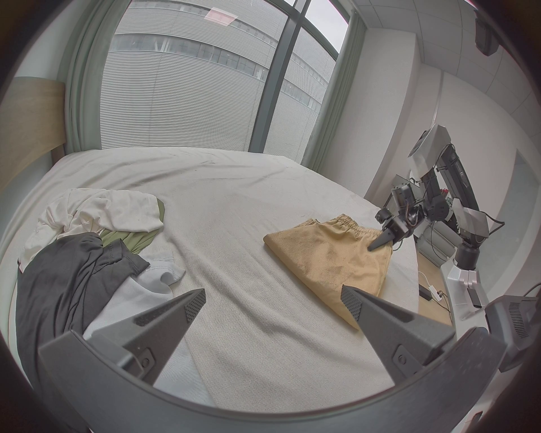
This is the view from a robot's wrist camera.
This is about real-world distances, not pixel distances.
Operator: Distance, the spot at (199, 322) to the spot at (190, 132)? A rough figure will do. Say it as you would aloud.
Robot: One thousand two hundred eighty-nine millimetres
Operator: Give the depth of the spot at (220, 104) relative to the camera. A rough figure will do. Say it as you would aloud.
Robot: One thousand seven millimetres
Operator: Give the depth of the spot at (314, 333) relative to the camera. A rough figure will do. Say it as you would aloud.
Robot: One hundred seventy-eight millimetres
Operator: Along the viewing direction, how far away is the spot at (199, 322)? A rough figure will do. Say it as you would aloud.
Robot: One hundred fifty-four millimetres
Operator: Quick one: depth of the spot at (158, 142)? A rough figure will do. Say it as you would aloud.
Robot: Eight hundred sixty-one millimetres
Operator: Give me the depth of the spot at (388, 187). A rough figure will do. Say it as you would aloud.
Robot: One thousand nine hundred twenty millimetres
